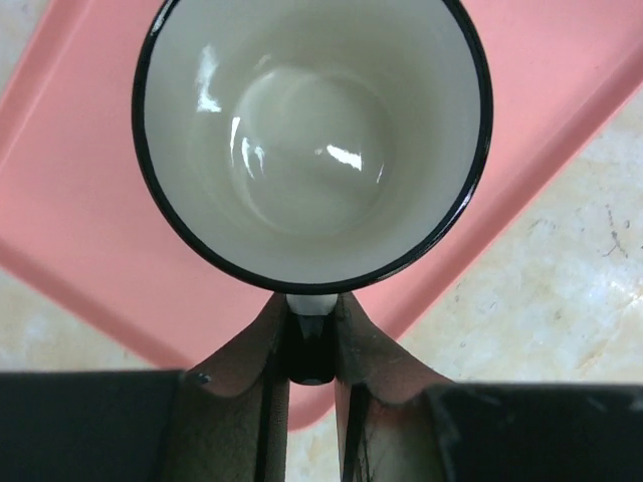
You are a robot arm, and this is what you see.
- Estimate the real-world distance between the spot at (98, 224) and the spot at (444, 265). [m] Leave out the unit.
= 0.180
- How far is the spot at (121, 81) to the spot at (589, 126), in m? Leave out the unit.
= 0.219
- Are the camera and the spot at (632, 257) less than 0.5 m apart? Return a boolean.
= True
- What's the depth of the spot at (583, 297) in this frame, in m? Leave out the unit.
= 0.234
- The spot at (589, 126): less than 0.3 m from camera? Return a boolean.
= True
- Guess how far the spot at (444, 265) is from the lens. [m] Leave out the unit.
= 0.225
